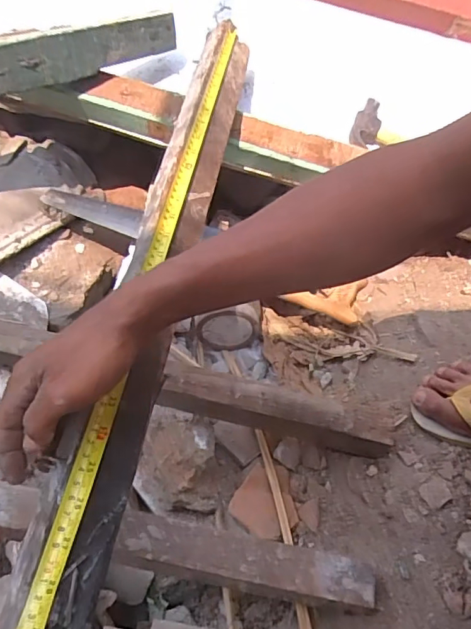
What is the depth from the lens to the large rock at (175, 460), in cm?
58.9
